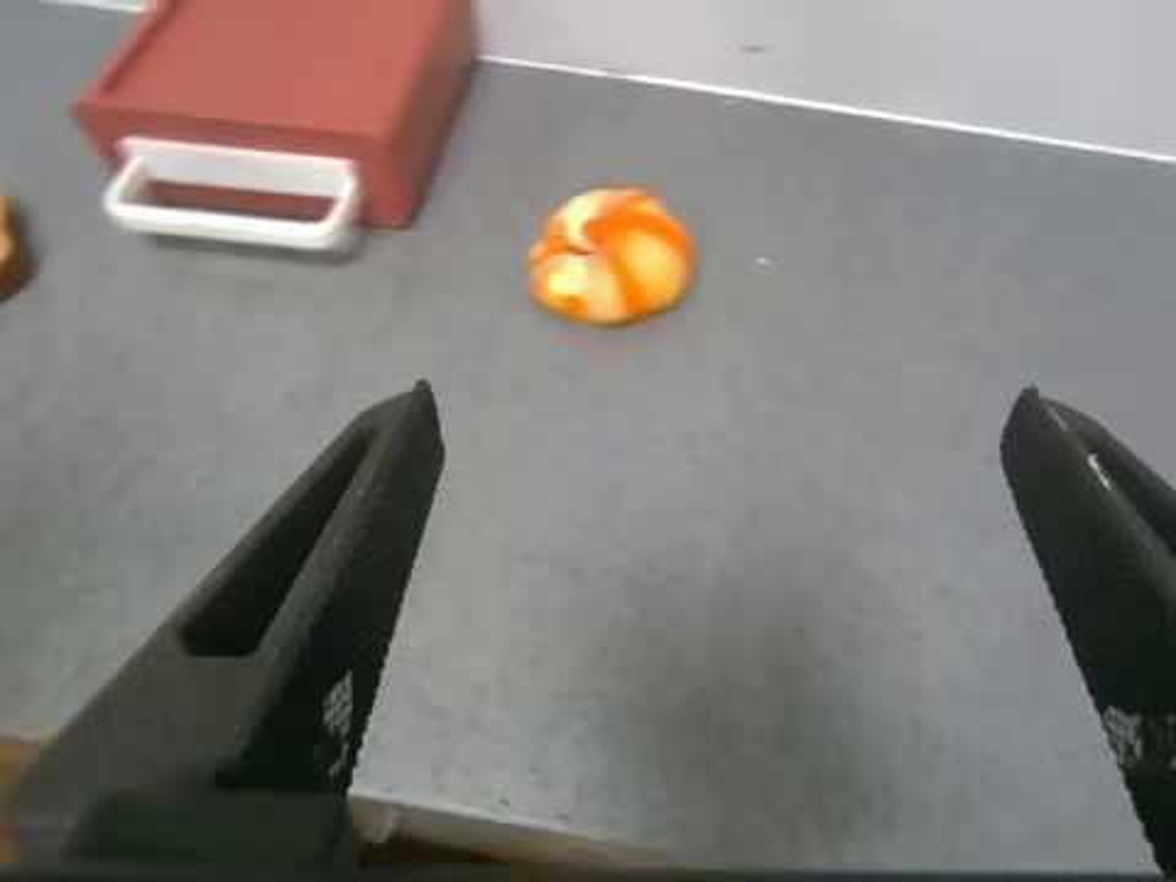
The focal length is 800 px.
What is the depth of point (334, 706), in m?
0.08
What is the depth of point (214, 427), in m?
0.46
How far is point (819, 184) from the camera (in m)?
0.60
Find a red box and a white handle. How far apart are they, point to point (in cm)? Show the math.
Red box: pixel (327, 77), depth ≈ 51.8 cm
White handle: pixel (162, 160), depth ≈ 50.8 cm
Offset across the image ≈ 11.7 cm
Depth offset = 51.8 - 50.8 = 1.0 cm
Distance = √(offset across the image² + depth offset²) = √(11.7² + 1.0²) = 11.7 cm
